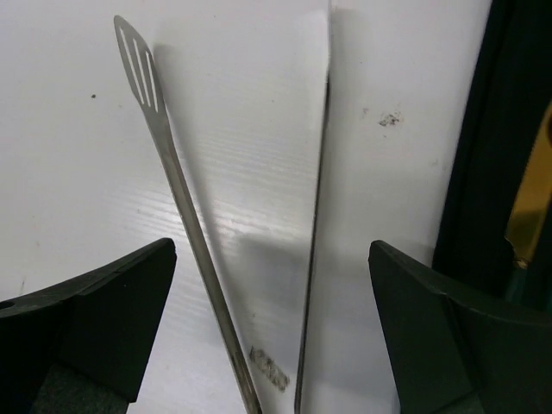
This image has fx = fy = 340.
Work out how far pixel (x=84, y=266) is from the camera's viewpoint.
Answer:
About 22.1 cm.
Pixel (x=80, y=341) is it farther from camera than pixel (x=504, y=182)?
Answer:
no
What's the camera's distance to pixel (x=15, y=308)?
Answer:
About 7.4 cm.
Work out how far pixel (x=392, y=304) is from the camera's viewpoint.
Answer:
I'd estimate 11.8 cm.
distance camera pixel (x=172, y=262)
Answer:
It's 14.8 cm away.
